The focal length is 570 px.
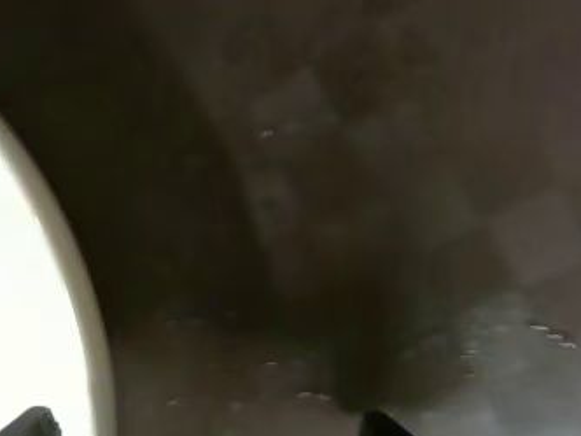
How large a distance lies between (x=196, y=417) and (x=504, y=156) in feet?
0.25

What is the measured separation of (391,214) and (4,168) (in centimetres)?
7.8

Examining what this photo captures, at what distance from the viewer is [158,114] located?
10.8 cm

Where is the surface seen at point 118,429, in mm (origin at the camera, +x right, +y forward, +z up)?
(-38, 119, -46)

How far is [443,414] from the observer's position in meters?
0.11

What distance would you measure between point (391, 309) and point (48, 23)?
8.7 cm

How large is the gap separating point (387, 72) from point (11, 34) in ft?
0.25

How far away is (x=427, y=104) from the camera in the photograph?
10.1 centimetres

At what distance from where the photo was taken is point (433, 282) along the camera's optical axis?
0.10 metres

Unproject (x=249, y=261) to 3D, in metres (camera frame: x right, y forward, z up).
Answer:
(-0.008, 0.109, -0.008)

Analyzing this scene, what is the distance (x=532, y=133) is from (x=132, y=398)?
9.1 centimetres

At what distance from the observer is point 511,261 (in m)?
0.10

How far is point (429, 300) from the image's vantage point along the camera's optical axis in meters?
0.10

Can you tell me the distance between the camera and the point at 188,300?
4.42 inches

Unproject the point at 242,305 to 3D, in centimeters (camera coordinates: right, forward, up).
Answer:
(-1.0, 11.1, -1.7)

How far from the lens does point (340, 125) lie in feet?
0.34

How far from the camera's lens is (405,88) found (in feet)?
0.33

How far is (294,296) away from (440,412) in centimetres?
3.3
